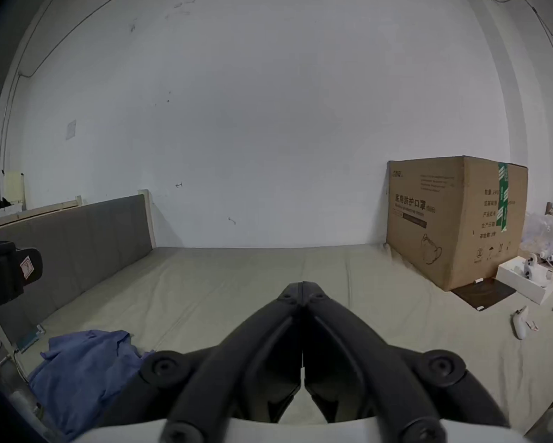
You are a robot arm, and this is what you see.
How far is the cardboard box near 457,221 from me, looking through this camera?
Looks like 48.5 cm.
Guess how far pixel 166,213 is from the lens.
Around 117.5 cm.
Please determine whether pixel 277,68 is closer to the camera than the bed near 365,298.
No
Pixel 173,149 farther than pixel 415,260 by?
Estimated 30.7 cm.
Pixel 257,177 or pixel 253,326: which one is farther away from the camera?
I'd go with pixel 257,177.
